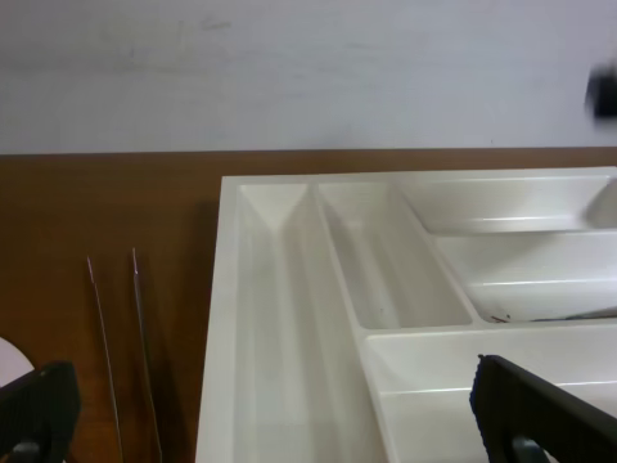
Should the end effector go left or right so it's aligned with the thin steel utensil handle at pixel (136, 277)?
left

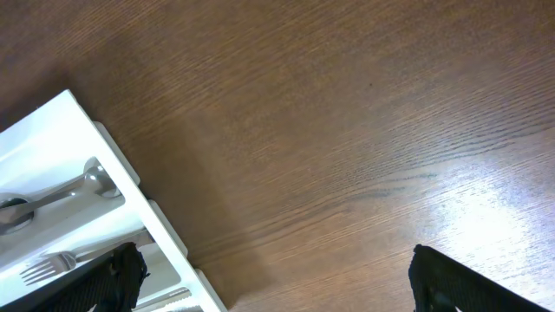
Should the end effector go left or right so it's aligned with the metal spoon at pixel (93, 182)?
left

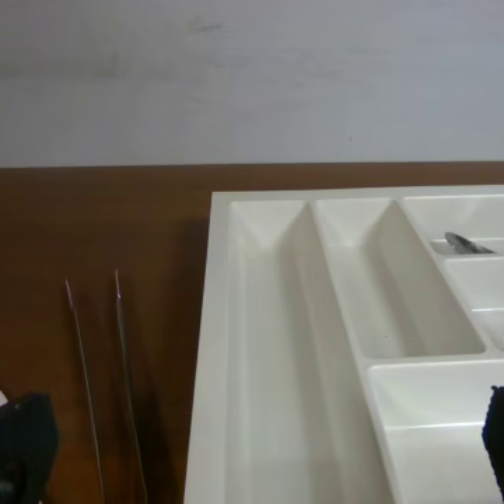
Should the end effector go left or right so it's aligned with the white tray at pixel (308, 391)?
right

